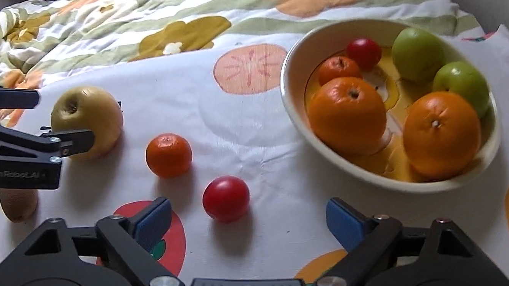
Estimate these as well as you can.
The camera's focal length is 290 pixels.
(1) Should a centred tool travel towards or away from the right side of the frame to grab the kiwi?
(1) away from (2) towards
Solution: 1
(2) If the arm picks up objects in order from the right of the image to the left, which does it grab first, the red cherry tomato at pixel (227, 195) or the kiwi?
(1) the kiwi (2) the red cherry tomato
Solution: 2
